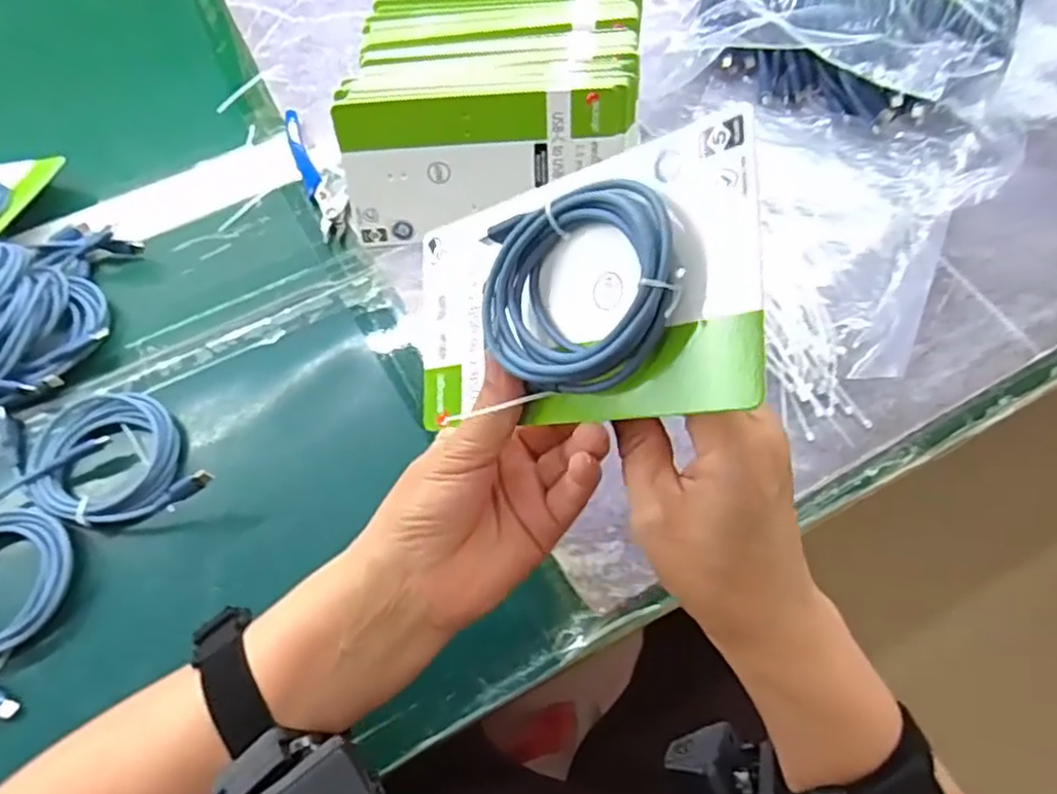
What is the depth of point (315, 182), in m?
0.52
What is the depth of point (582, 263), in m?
0.27
